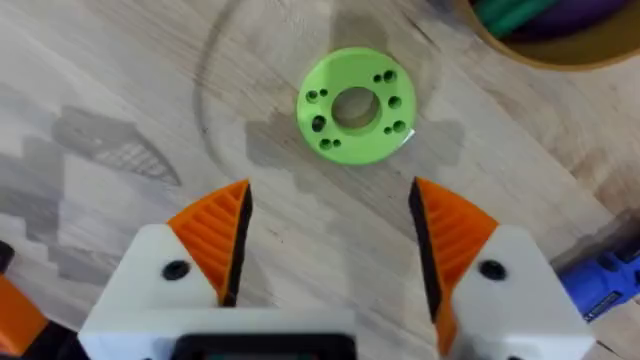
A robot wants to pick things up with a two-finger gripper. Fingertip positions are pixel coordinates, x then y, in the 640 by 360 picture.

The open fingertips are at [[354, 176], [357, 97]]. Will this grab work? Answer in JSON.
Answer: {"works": true}

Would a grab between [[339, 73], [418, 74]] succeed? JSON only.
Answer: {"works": false, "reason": "finger_hits_object"}

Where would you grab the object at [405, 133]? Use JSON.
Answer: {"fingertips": [[344, 102], [398, 162]]}

